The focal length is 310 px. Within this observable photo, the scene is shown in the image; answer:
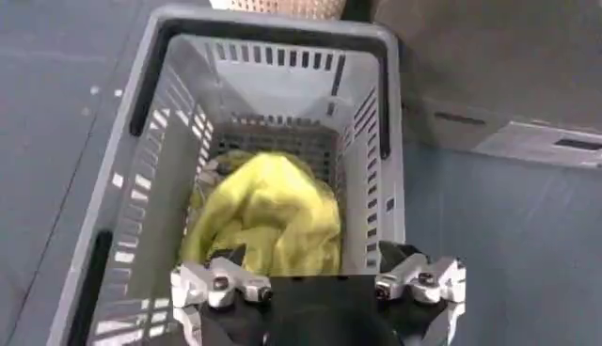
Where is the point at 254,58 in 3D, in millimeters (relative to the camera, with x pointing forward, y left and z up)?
(454, 70, 173)

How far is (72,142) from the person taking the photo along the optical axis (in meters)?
0.606

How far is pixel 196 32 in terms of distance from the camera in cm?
41.6

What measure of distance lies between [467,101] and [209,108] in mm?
444

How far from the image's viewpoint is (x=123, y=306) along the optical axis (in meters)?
0.351

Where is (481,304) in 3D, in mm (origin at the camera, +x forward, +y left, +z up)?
(529, -307, -218)

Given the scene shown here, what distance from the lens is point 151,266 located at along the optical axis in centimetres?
40.6

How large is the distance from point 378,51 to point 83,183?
56.7 cm

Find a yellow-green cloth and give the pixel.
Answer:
(267, 216)

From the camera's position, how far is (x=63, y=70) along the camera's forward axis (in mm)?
666

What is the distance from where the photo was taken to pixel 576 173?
0.625 metres

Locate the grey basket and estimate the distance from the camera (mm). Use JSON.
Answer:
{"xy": [274, 28], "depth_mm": 409}

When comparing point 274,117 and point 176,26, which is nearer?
point 176,26

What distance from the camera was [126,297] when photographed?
1.168ft

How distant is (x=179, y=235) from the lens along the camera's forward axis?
0.480m

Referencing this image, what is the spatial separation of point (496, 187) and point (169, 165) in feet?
1.957

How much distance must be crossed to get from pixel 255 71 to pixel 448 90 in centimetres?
31.0

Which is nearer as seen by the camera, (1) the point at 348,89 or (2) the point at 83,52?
(1) the point at 348,89
